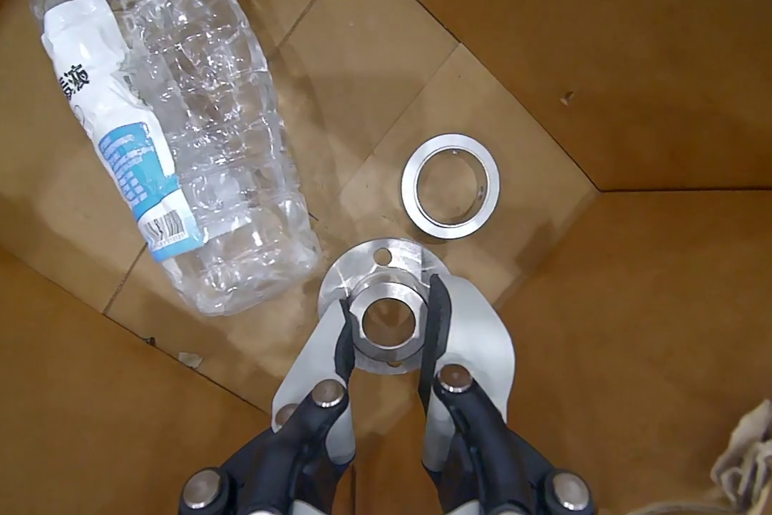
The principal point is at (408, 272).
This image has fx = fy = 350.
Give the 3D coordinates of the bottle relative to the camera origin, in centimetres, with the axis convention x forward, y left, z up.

11.9, 8.9, 8.6

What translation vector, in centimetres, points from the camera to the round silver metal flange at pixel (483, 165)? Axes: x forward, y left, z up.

17.9, -4.4, 6.3

